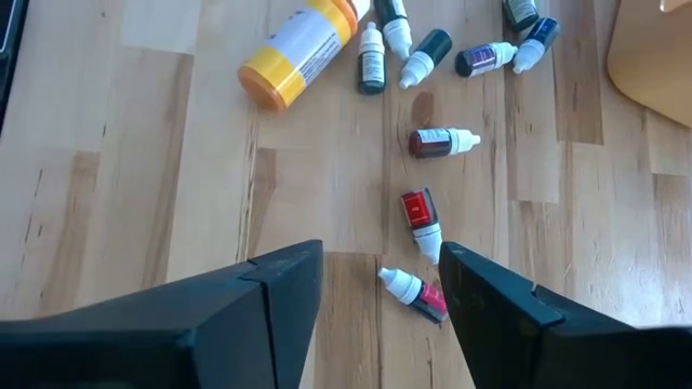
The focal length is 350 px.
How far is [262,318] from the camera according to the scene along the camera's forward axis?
0.206 feet

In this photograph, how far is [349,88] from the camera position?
241 millimetres

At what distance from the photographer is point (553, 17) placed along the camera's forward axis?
0.286 metres

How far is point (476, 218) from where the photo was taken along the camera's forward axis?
24.6cm

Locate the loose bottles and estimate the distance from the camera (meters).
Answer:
[426, 211], 0.219 meters

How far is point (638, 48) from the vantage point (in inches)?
9.93

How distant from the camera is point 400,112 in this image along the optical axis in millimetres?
246

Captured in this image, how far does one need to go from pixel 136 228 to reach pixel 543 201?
273 mm

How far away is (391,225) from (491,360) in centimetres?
15.9

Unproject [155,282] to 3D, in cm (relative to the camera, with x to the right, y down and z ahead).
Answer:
(-11.3, 5.0, 20.0)

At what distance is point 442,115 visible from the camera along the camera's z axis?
0.829 feet

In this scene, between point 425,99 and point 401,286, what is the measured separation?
0.132m

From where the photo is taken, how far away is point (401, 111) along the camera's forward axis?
247 mm

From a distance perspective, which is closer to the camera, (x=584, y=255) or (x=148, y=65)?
(x=148, y=65)

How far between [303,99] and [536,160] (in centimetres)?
17.8

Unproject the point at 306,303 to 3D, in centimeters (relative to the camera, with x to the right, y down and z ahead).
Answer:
(-1.1, 2.5, 8.3)

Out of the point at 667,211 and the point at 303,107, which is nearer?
the point at 303,107

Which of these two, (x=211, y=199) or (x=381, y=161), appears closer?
(x=211, y=199)
